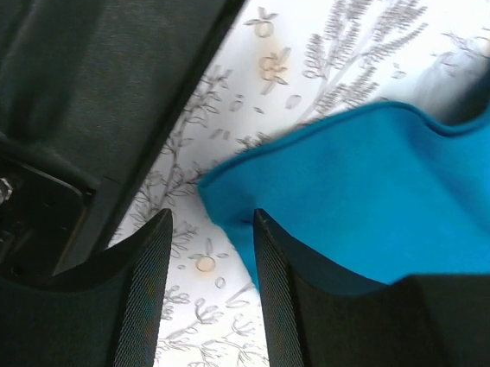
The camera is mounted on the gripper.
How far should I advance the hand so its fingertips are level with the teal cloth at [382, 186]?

1.3 cm.

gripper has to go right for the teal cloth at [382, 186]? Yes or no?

Yes.

